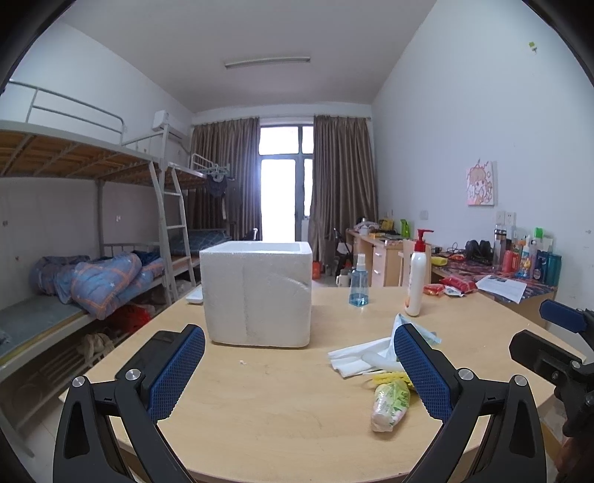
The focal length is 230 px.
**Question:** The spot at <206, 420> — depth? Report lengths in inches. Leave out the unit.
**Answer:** 7.7

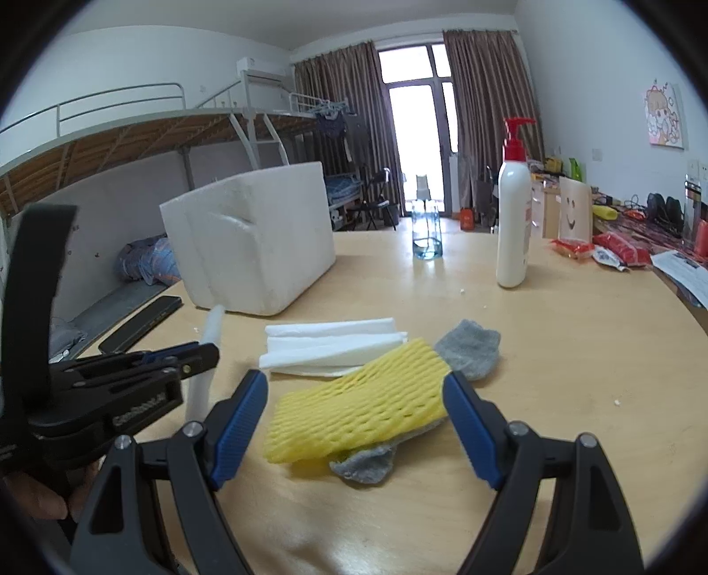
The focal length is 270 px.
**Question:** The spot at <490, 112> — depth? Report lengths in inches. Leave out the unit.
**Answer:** 95.1

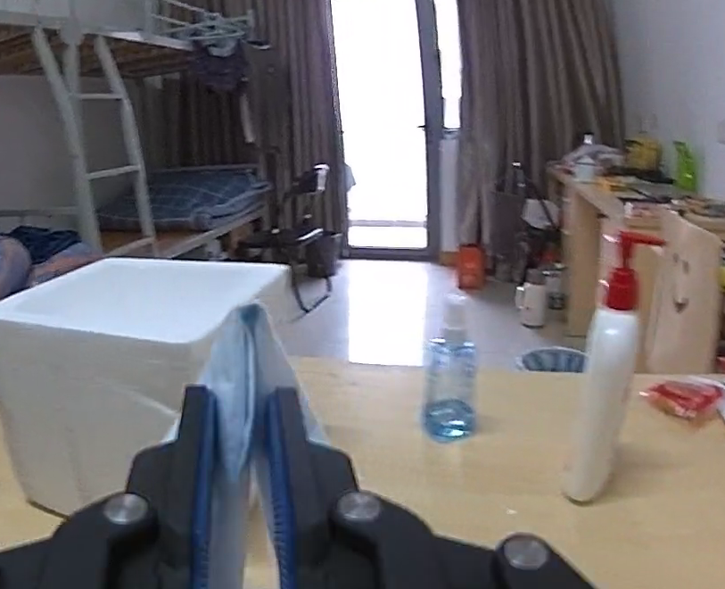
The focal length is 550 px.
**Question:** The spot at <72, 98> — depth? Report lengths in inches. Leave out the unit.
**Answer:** 65.2

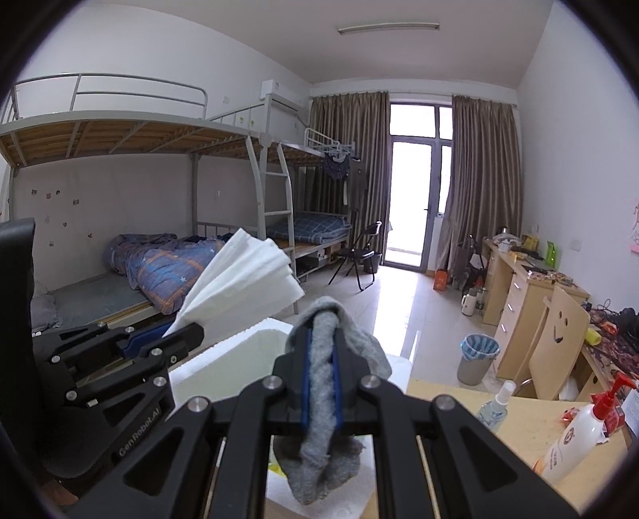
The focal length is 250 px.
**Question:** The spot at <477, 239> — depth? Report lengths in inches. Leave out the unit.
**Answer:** 108.8

